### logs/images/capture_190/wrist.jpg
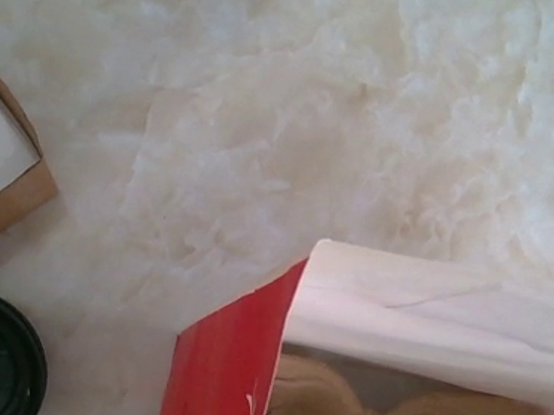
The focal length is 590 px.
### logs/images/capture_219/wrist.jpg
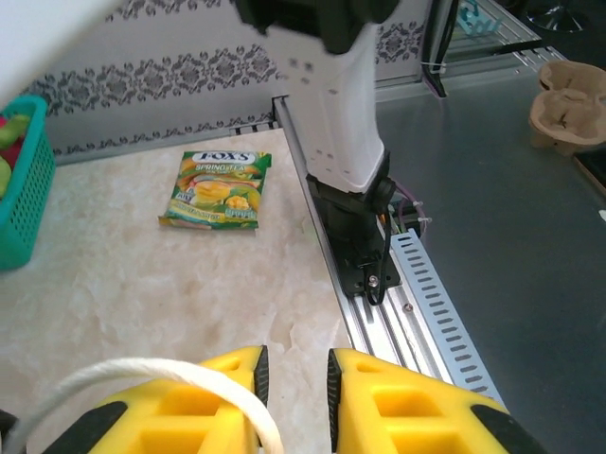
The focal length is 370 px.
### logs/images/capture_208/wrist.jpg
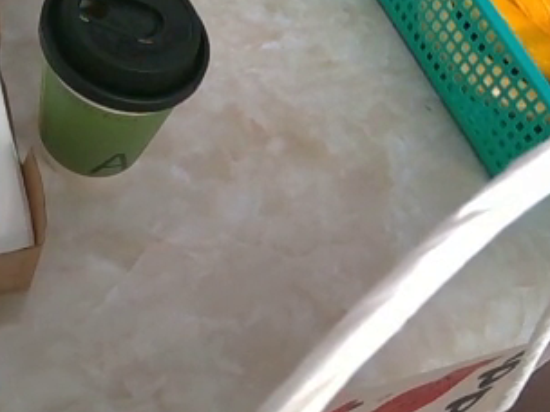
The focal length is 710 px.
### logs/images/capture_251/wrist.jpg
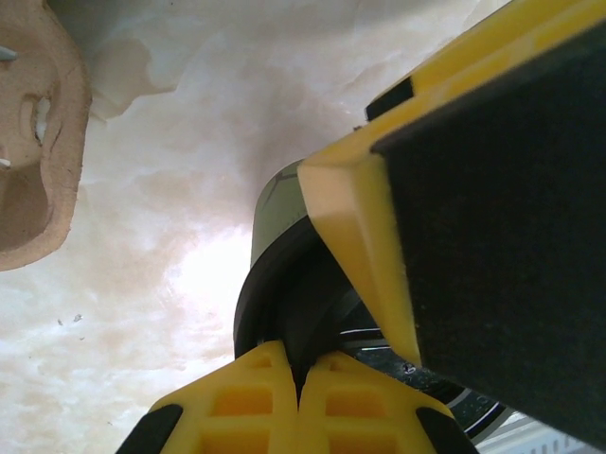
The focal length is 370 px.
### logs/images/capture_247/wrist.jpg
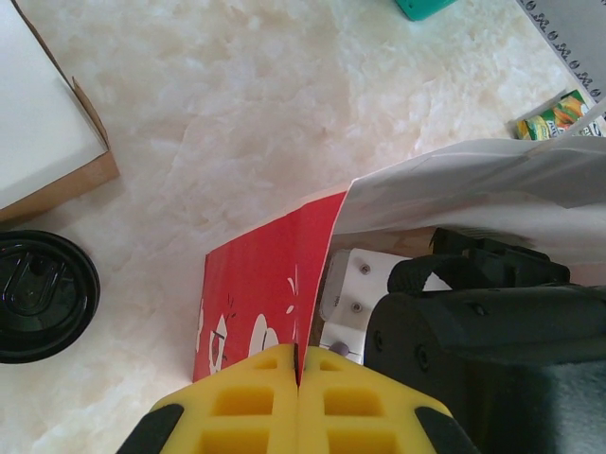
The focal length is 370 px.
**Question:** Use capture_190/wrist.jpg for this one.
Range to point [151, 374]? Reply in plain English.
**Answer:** Looking through the camera, point [151, 374] is about 0.312 meters away.

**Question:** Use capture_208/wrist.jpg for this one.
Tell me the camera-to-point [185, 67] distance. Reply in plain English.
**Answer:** The distance from the camera to point [185, 67] is 0.357 meters.

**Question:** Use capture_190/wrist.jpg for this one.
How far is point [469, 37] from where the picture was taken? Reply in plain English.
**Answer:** Point [469, 37] has a depth from the camera of 0.415 meters.

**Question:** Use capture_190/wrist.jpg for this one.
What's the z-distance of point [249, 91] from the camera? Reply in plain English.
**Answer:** Along the camera's viewing axis, point [249, 91] is 0.366 meters out.

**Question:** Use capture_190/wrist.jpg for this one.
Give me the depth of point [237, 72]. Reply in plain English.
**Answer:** Point [237, 72] sits 0.367 meters from the camera.

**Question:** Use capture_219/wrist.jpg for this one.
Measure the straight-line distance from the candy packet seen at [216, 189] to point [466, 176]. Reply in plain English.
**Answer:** Taking depth into account, the candy packet seen at [216, 189] and point [466, 176] are 0.369 meters apart.

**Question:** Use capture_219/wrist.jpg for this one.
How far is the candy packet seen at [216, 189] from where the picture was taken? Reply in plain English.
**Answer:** The candy packet seen at [216, 189] has a depth from the camera of 0.518 meters.

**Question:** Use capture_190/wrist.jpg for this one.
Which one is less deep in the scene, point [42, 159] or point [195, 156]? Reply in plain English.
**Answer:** In the comparison between point [42, 159] and point [195, 156], the closer to the camera is point [42, 159].

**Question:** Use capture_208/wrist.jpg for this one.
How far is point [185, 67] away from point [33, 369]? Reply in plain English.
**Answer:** The Euclidean distance from point [185, 67] to point [33, 369] measures 0.179 meters.

